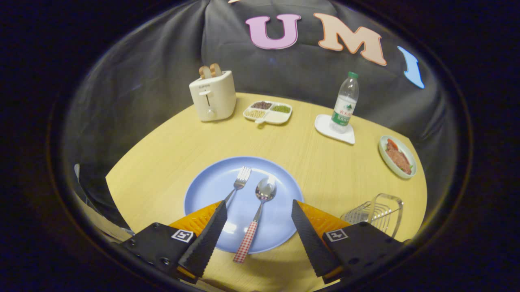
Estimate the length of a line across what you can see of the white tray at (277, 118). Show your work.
Real size ≈ 16.9 cm
Edge pixels: (243, 111), (291, 113)
Size in the image = √((291 − 243)² + (113 − 111)²) = 48 px
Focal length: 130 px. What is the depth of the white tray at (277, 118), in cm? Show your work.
Distance = focal length × real size / size in the image = 130 × 16.9 / 48 = 45.8 cm
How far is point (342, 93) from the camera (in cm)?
29.7
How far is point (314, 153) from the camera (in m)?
0.316
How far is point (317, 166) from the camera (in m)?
0.288
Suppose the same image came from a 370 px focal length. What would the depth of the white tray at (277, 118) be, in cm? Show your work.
Distance = focal length × real size / size in the image = 370 × 16.9 / 48 = 130.3 cm
